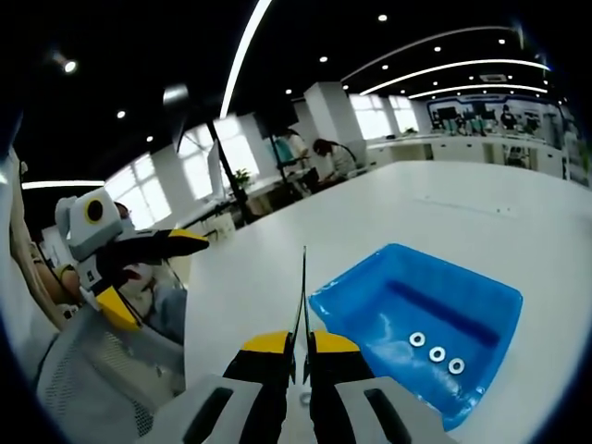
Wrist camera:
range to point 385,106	463.8 cm
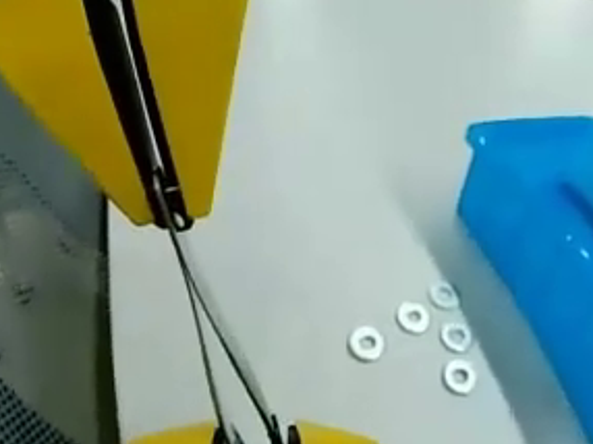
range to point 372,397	16.2 cm
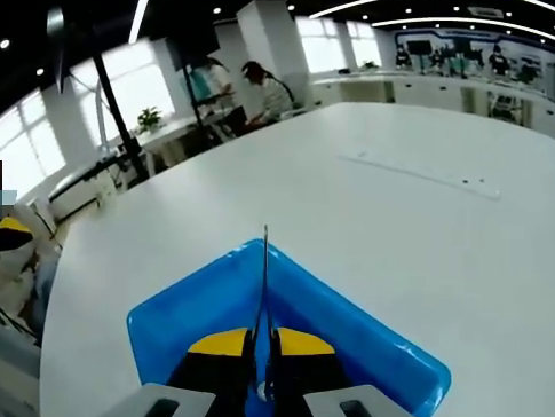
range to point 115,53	279.0 cm
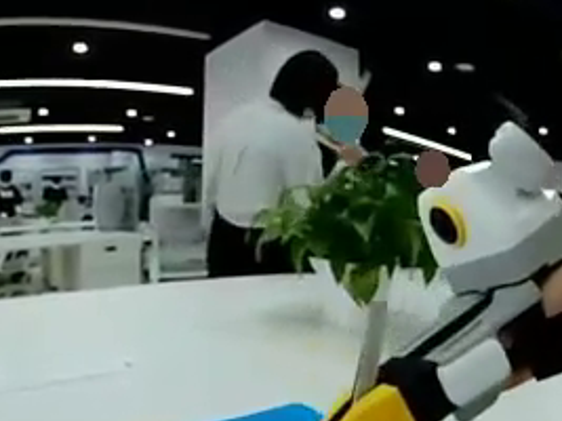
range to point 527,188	20.8 cm
